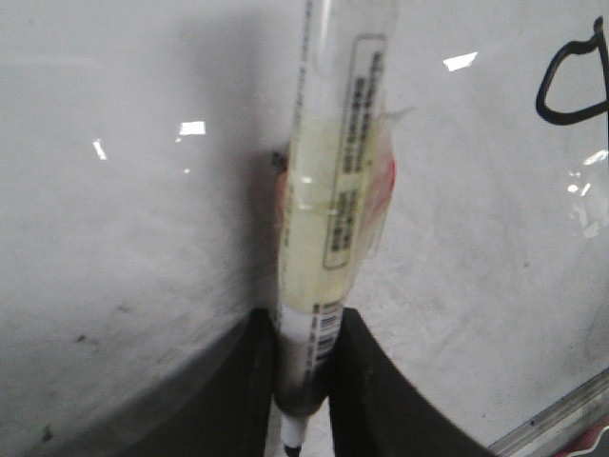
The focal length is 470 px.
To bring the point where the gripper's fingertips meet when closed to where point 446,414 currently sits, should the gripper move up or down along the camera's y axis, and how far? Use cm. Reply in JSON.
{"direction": "down", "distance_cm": 4.0}

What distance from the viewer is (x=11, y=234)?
0.315 feet

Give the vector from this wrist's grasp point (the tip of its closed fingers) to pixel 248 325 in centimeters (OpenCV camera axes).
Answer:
(-1.2, -0.8, -1.5)

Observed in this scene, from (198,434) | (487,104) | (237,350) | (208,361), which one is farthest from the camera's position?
(487,104)

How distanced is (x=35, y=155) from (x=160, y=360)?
0.06 meters

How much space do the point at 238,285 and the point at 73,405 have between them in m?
0.05

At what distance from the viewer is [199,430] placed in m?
0.07

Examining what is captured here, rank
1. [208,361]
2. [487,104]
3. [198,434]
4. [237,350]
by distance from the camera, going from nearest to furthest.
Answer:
[198,434] → [237,350] → [208,361] → [487,104]

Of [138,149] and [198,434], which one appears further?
[138,149]

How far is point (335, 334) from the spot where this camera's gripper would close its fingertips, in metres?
0.02

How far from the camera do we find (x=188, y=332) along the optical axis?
0.12 meters

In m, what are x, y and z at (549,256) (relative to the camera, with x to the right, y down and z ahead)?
(0.089, 0.017, 0.173)

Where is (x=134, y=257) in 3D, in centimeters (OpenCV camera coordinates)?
(-3.9, 1.1, 10.8)

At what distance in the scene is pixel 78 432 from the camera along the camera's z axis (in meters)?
0.11

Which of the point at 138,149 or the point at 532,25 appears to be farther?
the point at 532,25

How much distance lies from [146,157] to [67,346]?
46 millimetres

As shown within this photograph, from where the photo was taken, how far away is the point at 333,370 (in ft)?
0.33

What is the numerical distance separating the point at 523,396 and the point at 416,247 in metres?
0.09

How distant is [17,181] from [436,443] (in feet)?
0.29

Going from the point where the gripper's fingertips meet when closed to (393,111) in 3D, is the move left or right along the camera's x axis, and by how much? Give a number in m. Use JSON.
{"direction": "right", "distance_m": 0.025}

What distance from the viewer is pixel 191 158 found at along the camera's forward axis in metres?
0.11

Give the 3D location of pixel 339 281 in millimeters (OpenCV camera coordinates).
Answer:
(7, 15, 96)

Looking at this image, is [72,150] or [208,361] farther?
[208,361]

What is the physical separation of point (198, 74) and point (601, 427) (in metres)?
0.22

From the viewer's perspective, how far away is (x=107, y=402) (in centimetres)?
11.3

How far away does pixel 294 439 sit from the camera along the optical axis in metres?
0.12

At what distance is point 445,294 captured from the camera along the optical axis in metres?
0.15
